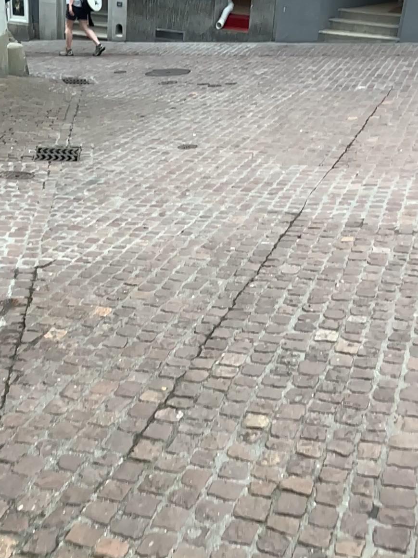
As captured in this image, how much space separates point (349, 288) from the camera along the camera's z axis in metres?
3.80

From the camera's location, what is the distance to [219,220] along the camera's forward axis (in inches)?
189

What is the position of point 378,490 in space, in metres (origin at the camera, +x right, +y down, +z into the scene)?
(0.51, 0.64, 2.34)

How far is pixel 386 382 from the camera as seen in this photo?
2.94 m

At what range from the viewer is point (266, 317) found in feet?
11.6

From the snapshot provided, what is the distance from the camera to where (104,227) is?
4.72 metres

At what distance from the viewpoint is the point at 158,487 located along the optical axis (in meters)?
2.39

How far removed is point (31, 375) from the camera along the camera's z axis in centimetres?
306

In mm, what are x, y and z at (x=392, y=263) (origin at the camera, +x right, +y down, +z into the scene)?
(963, -81, 4091)

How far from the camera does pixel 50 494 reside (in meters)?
2.36

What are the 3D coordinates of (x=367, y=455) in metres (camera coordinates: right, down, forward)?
(0.51, 0.57, 2.51)

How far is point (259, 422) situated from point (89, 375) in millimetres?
751

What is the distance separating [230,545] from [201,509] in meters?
0.18

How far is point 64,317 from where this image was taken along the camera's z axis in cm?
357
